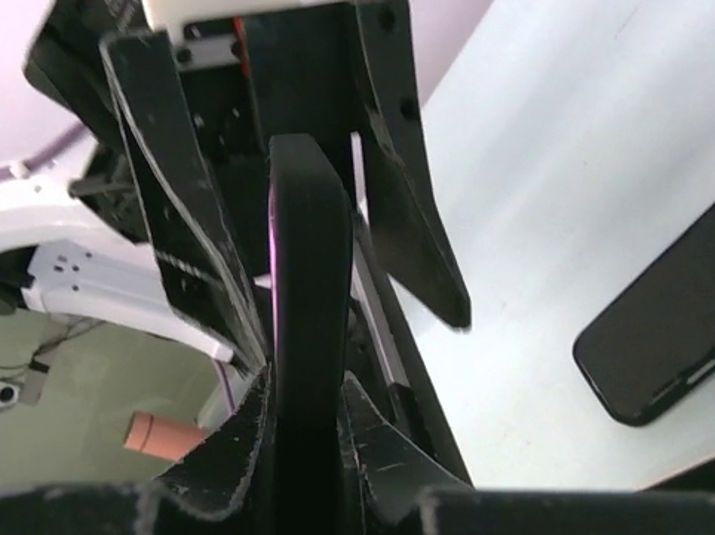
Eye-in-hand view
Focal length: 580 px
> Operator question: is the black phone case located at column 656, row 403 on the right of the gripper?
yes
> In the direction the gripper is pointing, how far off is the black phone case (centimeters)? No need to be exact.
~8 centimeters
